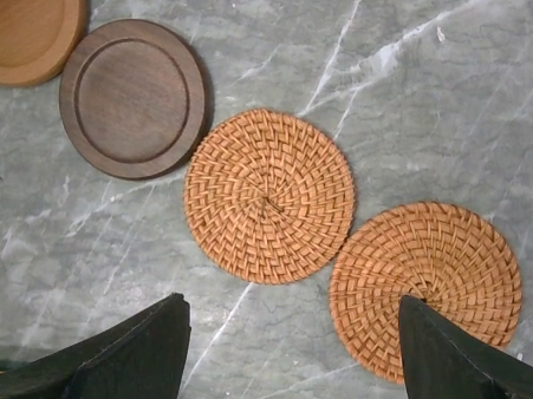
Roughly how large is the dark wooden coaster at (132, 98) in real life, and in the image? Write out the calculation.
Physical size ≈ 8.8 cm
Edge pixels: (134, 20), (134, 178)
Size in pixels = 178 - 20 = 158 px
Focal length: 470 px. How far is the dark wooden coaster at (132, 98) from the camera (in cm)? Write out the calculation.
Distance from the camera = focal length · physical size / size in pixels = 470 · 8.8 / 158 = 26.2 cm
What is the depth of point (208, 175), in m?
0.27
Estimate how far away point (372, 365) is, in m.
0.27
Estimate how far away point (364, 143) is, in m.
0.26
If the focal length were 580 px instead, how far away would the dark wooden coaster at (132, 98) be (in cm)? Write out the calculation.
Distance from the camera = focal length · physical size / size in pixels = 580 · 8.8 / 158 = 32.3 cm
